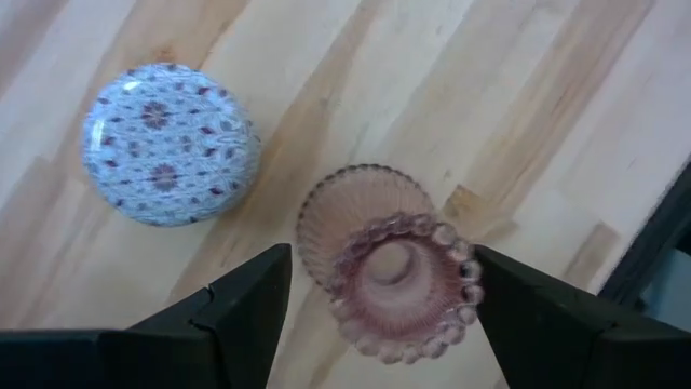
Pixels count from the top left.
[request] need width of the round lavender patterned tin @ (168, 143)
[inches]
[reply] ~2.5 inches
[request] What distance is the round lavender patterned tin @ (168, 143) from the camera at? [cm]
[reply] ~12.7 centimetres
